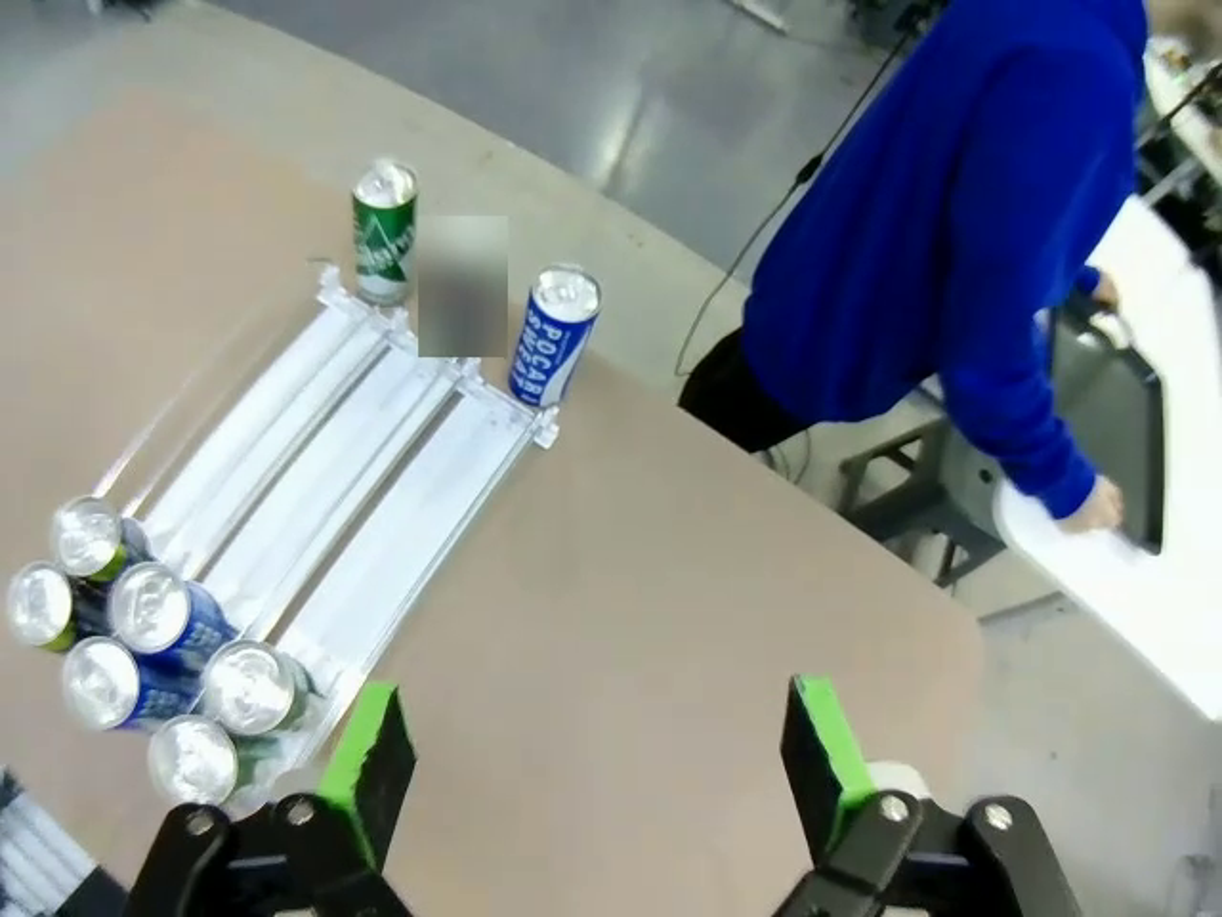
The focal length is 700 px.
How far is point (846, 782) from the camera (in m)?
0.10
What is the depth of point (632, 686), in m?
0.52
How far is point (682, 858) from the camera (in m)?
0.48
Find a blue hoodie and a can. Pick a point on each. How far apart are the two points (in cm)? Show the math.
Blue hoodie: pixel (951, 220), depth ~ 54.2 cm
Can: pixel (566, 297), depth ~ 48.1 cm
Offset across the image ~ 35.0 cm
Depth offset = 54.2 - 48.1 = 6.1 cm
Distance = sqrt(offset across the image**2 + depth offset**2) = sqrt(35.0**2 + 6.1**2) = 35.5 cm
